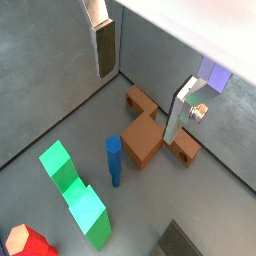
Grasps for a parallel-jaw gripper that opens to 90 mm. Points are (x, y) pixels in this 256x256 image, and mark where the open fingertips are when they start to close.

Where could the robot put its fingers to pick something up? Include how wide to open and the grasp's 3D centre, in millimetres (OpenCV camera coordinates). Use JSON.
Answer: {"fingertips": [[100, 160], [128, 156]], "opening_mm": 42, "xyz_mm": [-16, 34, 238]}

